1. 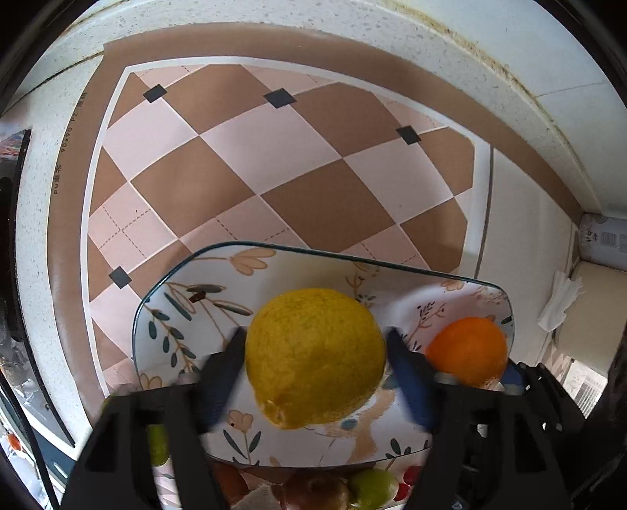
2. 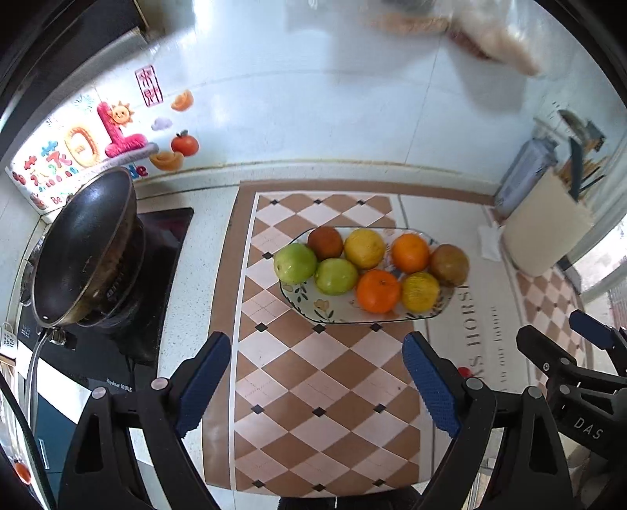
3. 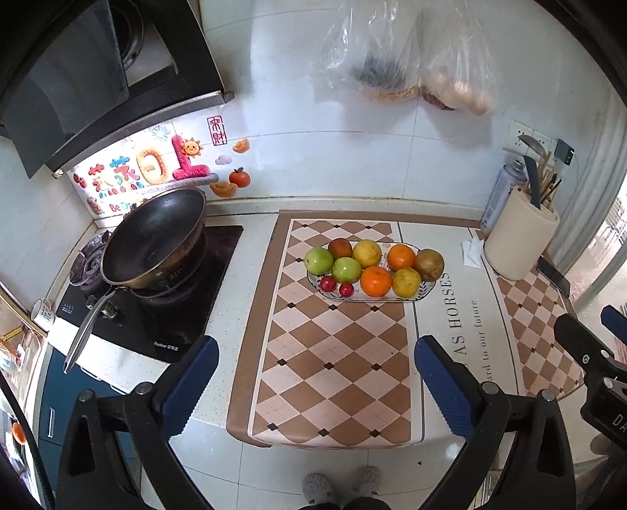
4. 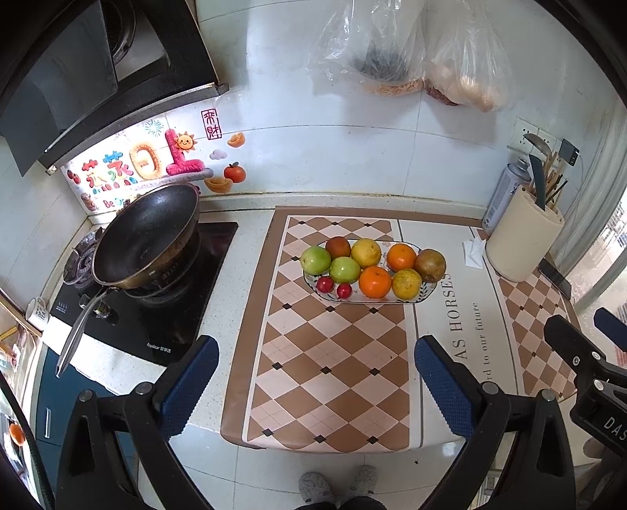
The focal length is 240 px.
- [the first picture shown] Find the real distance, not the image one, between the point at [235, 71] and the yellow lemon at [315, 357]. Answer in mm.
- Around 158 millimetres.
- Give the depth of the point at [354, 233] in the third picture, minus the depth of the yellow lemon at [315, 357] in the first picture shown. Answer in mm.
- 532 millimetres.
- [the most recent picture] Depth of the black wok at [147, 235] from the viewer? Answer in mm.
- Around 515 millimetres.
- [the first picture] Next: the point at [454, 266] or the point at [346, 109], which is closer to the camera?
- The point at [346, 109].
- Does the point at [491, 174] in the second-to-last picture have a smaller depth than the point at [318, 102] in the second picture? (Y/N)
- N.
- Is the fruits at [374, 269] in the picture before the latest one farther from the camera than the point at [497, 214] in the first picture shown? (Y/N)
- Y.
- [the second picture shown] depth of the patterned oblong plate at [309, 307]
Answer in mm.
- Around 336 millimetres.
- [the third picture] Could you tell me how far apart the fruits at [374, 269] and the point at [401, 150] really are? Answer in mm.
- Around 306 millimetres.
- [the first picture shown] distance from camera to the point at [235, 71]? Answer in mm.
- Around 104 millimetres.
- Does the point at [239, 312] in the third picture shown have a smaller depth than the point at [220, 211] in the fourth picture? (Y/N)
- Y.
